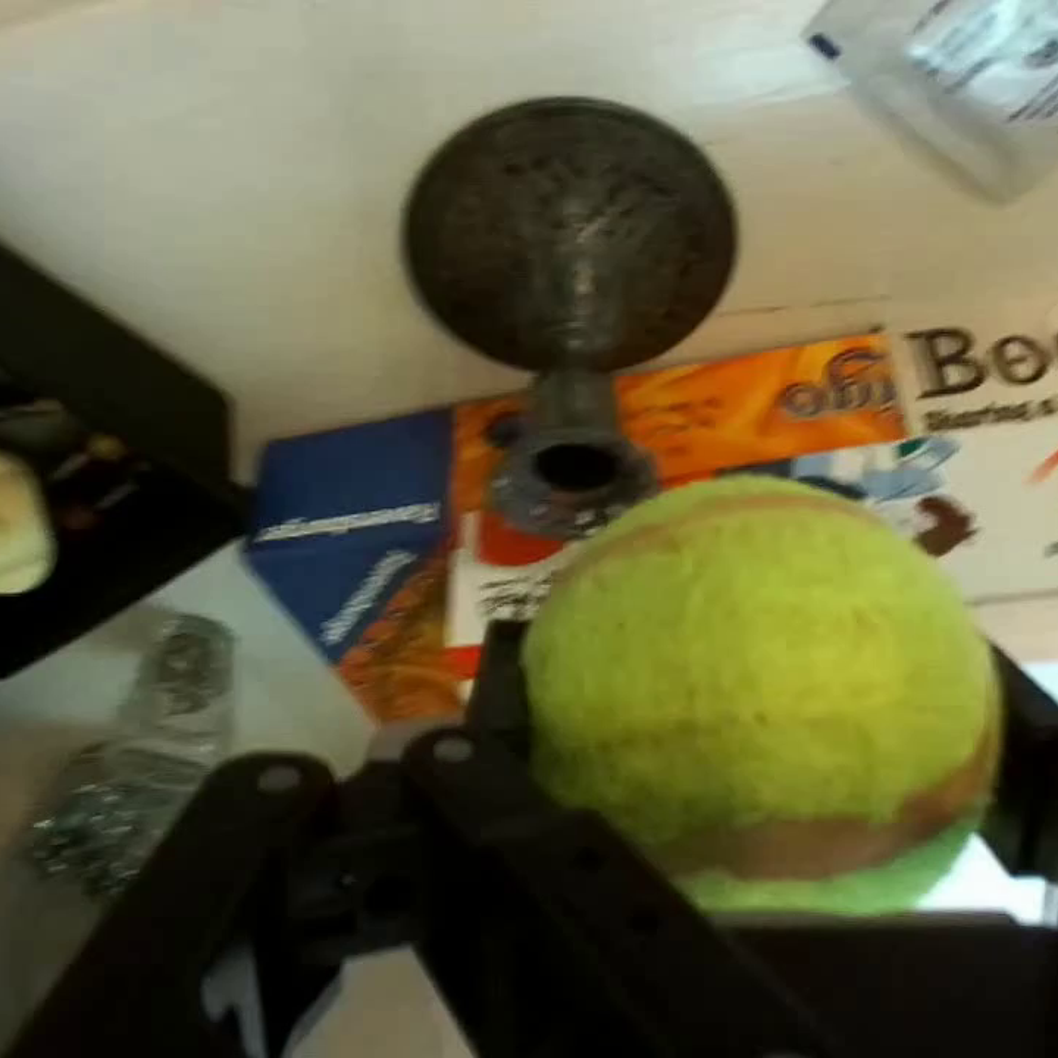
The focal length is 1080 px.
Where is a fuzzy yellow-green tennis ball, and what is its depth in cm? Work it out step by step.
Pixel: (763, 676)
Endpoints: (526, 692), (1001, 697)
Span in pixels = sqrt((1001 - 526)**2 + (697 - 692)**2) = 475 px
Actual span ~ 5.9 cm
Depth = focal length * actual span / span in pixels = 1080 * 5.9 / 475 = 13.4 cm
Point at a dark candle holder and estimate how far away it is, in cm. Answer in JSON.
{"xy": [576, 263], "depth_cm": 28.2}
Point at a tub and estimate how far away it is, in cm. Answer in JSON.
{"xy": [13, 318], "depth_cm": 29.0}
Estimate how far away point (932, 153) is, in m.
0.278
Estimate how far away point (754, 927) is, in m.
0.096
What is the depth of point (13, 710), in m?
0.518
